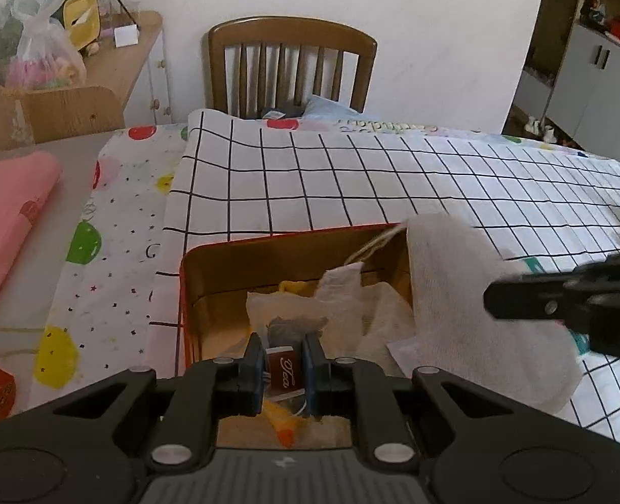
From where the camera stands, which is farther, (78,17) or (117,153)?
(78,17)

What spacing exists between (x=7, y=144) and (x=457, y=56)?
1.316 m

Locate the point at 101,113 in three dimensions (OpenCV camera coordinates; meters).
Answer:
(-0.289, -0.195, 0.448)

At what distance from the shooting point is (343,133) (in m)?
0.493

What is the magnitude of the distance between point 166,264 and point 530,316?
272mm

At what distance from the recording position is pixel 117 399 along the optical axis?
7.4 cm

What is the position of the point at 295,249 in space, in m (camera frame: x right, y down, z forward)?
(-0.011, -0.002, 0.269)

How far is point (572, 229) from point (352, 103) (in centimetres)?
76.4

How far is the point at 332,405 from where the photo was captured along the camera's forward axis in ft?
0.314

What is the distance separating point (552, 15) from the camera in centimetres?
211.2

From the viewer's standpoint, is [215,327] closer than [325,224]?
Yes

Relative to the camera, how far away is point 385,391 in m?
0.085

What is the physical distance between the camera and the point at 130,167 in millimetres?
390

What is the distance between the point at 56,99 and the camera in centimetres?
40.5

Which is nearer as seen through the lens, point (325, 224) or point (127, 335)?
point (127, 335)

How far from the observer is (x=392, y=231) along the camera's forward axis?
27.7 cm

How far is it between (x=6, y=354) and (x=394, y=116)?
4.291 ft

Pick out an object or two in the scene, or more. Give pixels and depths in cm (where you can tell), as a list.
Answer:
- pouch (455, 284)
- tea bag (282, 315)
- red tin (191, 299)
- wooden chair (293, 61): 100.7 cm
